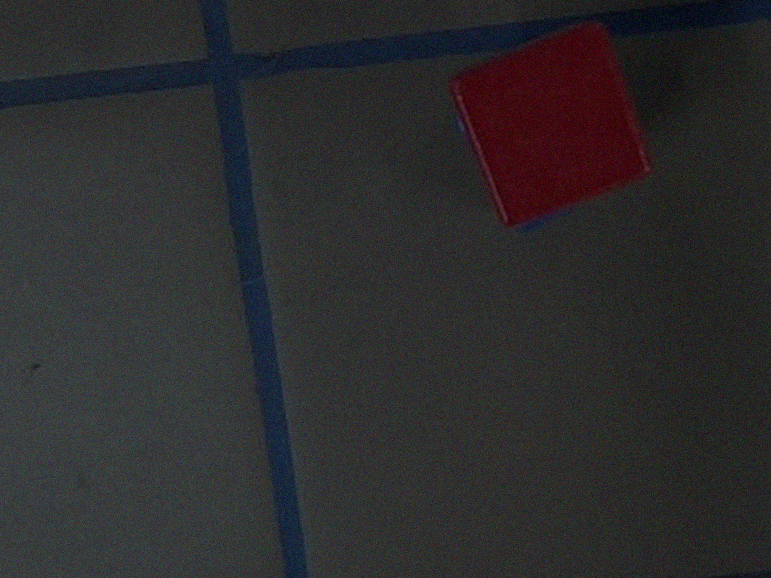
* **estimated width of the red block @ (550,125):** 2 inches
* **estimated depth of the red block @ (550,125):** 13 inches
